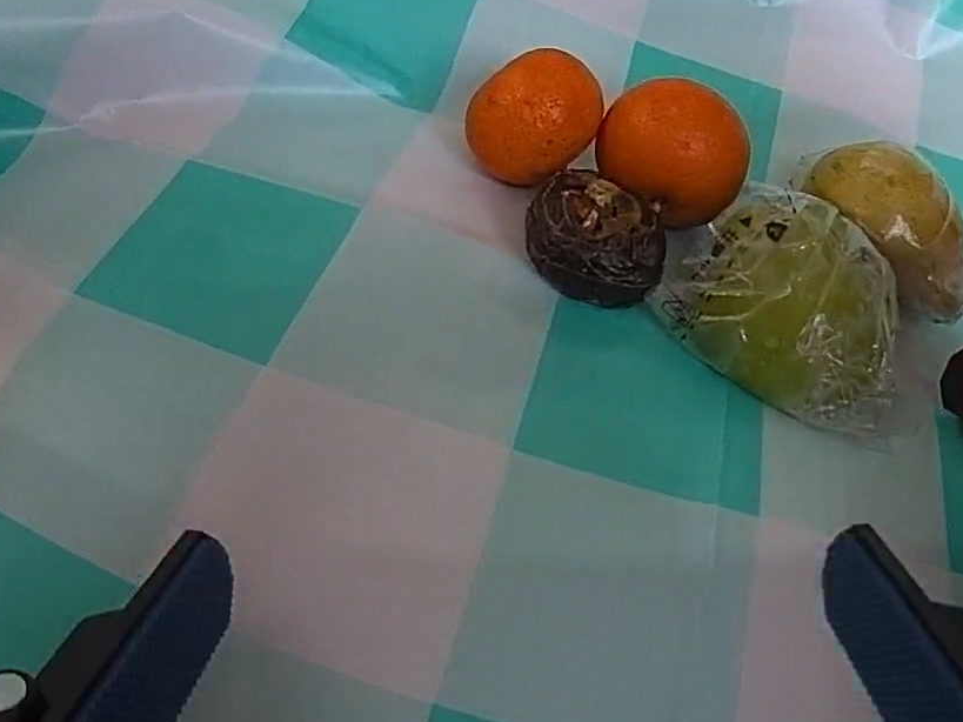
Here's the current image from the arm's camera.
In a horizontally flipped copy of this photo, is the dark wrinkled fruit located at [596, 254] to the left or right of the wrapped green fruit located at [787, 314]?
Right
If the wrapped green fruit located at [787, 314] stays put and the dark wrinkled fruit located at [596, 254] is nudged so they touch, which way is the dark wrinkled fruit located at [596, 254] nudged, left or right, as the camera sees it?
Right
